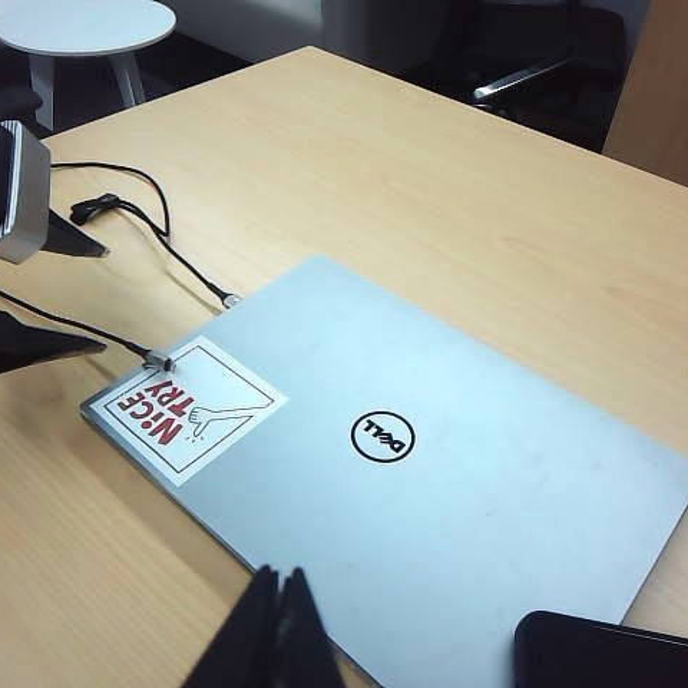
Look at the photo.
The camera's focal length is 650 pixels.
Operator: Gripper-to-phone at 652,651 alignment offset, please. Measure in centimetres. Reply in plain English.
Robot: For a straight-on approach to the phone at 652,651, shift the end effector 15.3 cm right and 20.7 cm down.
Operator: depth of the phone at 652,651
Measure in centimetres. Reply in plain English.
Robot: The phone at 652,651 has a depth from the camera of 31.2 cm.
